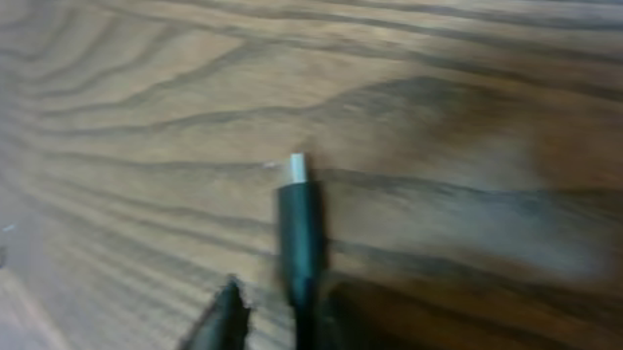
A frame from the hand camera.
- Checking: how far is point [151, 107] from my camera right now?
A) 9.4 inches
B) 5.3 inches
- B
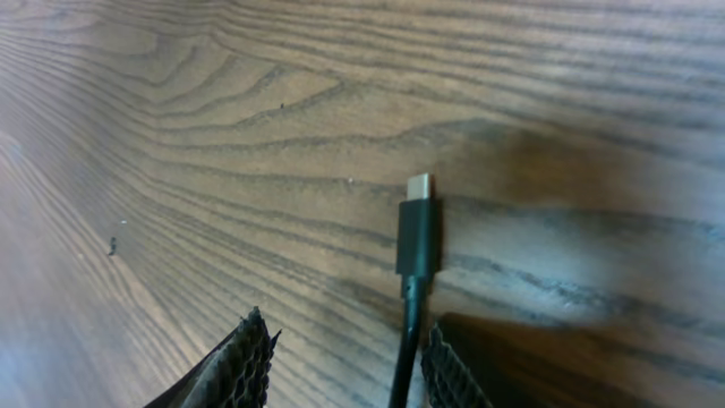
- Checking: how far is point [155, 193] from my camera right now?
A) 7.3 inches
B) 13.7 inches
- A
